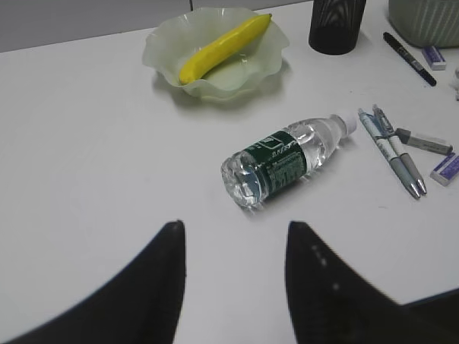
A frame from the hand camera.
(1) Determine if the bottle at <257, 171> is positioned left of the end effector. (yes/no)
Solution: no
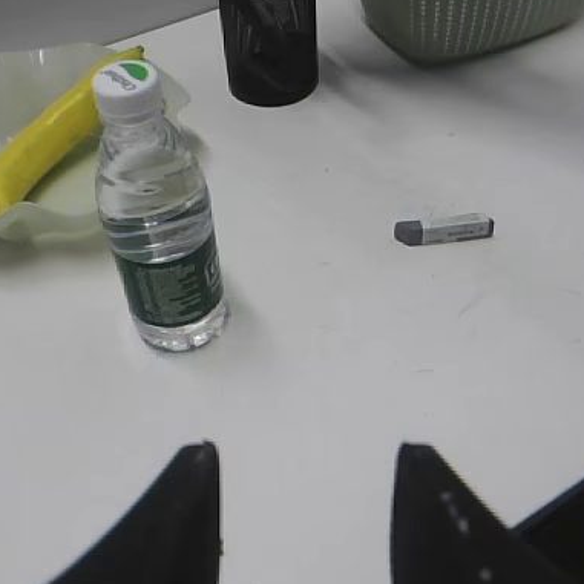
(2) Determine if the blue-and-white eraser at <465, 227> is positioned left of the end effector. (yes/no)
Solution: no
